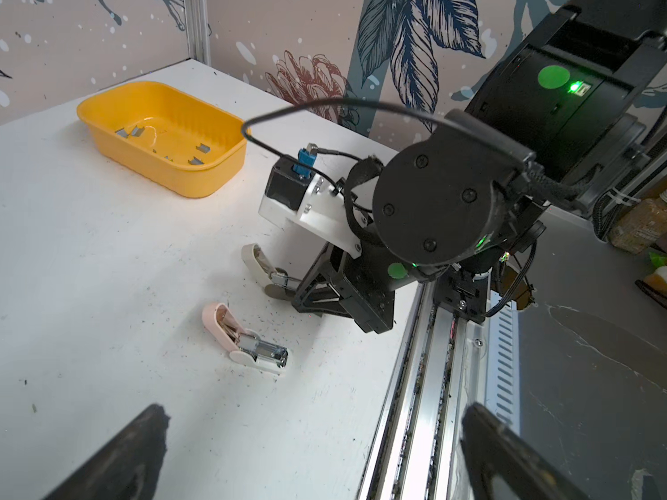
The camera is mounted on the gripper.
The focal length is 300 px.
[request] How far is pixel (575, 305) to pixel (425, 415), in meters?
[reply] About 0.327 m
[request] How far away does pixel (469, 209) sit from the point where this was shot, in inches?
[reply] About 5.6 in
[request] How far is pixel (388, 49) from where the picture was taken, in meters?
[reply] About 0.625 m
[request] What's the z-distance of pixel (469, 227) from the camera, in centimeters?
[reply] About 14.4 cm
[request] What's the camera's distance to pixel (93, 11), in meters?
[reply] About 0.544 m
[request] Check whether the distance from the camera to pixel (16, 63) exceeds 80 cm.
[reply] No
